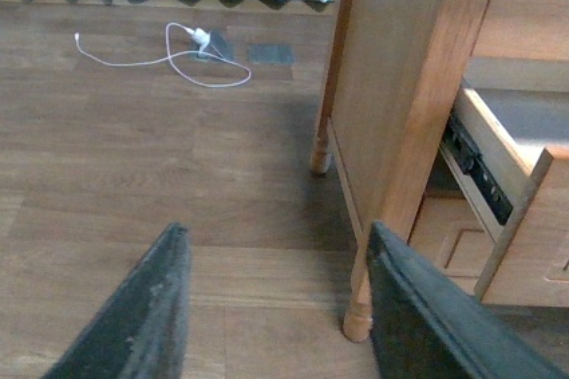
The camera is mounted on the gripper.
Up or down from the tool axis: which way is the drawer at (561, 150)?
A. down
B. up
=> A
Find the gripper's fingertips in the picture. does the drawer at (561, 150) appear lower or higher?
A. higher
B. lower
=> A
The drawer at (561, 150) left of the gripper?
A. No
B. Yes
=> A
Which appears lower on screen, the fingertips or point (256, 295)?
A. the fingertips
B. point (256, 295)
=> B
